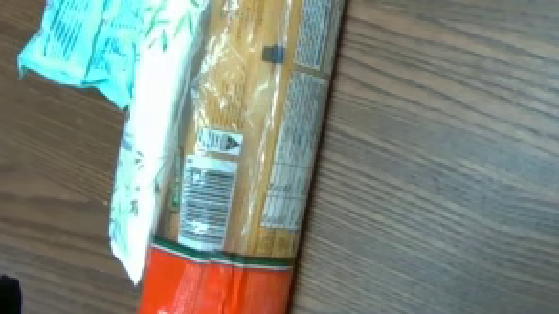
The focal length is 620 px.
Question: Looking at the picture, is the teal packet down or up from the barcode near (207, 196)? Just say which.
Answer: up

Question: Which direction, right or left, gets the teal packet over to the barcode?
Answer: right

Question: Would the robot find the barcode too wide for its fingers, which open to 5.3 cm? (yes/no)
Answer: no

